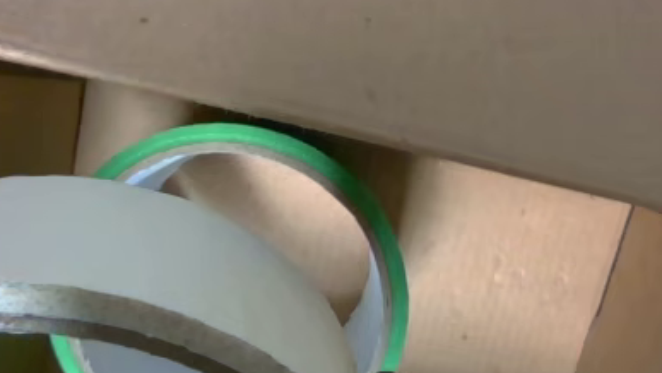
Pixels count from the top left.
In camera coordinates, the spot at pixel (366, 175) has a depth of 18.3 cm.
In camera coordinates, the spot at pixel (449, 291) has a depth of 18.7 cm.
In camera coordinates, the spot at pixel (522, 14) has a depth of 10.5 cm.
